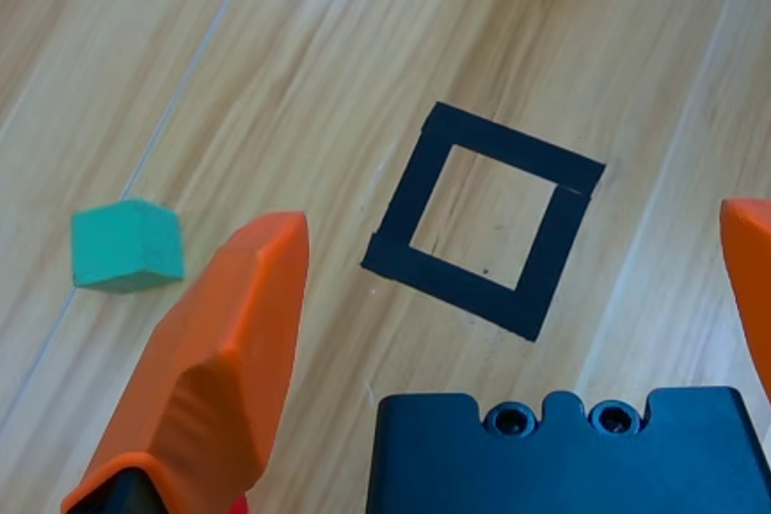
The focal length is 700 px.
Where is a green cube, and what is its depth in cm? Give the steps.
Location: (125, 240)
Endpoints: (122, 202), (130, 290)
Apparent size = √((130 − 122)² + (290 − 202)²) = 88 px
Real size ≈ 4.9 cm
Depth = focal length × real size ÷ apparent size = 700 × 4.9 ÷ 88 = 39.0 cm
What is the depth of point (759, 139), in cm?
36.8
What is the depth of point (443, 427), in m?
0.078
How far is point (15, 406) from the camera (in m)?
0.392
